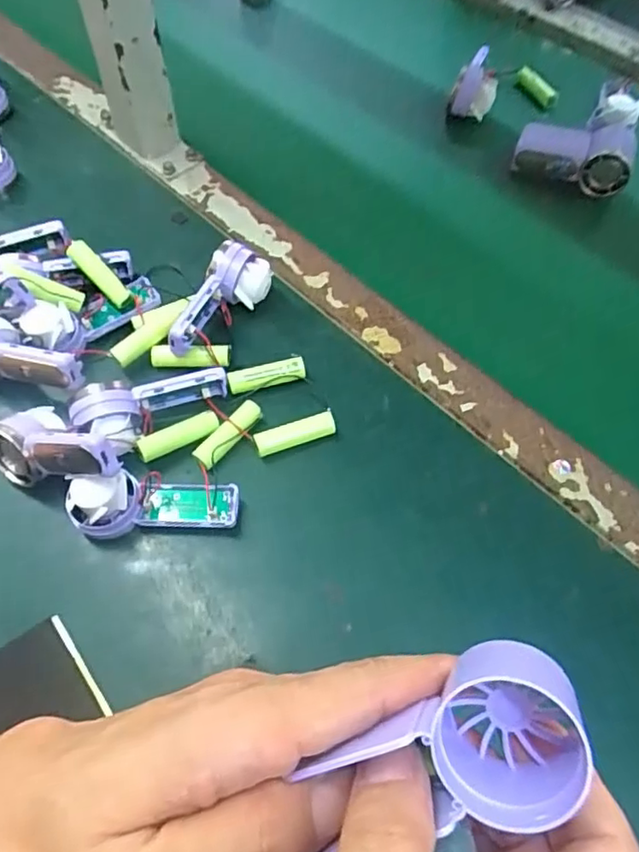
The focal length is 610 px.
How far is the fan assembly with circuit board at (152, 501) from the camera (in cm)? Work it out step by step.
Opposite edges: (65, 509), (239, 494)
Physical size ≈ 9.8 cm
Size in pixels = √((239 − 65)² + (509 − 494)²) = 175 px
Distance from the camera = focal length × physical size / size in pixels = 610 × 9.8 / 175 = 34.2 cm
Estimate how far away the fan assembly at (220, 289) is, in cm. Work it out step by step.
Opposite edges: (243, 244), (179, 356)
Physical size ≈ 8.6 cm
Size in pixels = √((243 − 179)² + (356 − 244)²) = 129 px
Distance from the camera = focal length × physical size / size in pixels = 610 × 8.6 / 129 = 40.7 cm
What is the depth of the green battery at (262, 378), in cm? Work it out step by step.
Opposite edges: (228, 384), (305, 367)
Physical size ≈ 5.2 cm
Size in pixels = √((305 − 228)² + (384 − 367)²) = 79 px
Distance from the camera = focal length × physical size / size in pixels = 610 × 5.2 / 79 = 40.2 cm
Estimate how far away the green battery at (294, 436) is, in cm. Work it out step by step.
Opposite edges: (255, 447), (334, 421)
Physical size ≈ 5.1 cm
Size in pixels = √((334 − 255)² + (447 − 421)²) = 83 px
Distance from the camera = focal length × physical size / size in pixels = 610 × 5.1 / 83 = 37.5 cm
